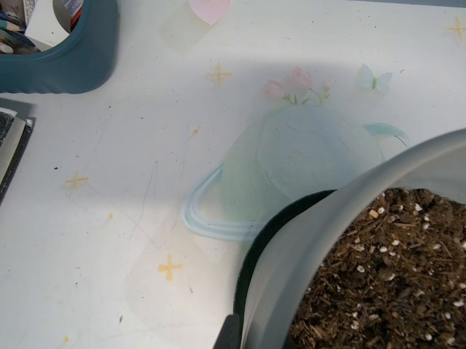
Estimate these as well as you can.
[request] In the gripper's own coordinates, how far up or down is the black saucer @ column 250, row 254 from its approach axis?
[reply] 6.6 cm down.
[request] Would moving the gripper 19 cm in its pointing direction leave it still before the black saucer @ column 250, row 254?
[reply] No.
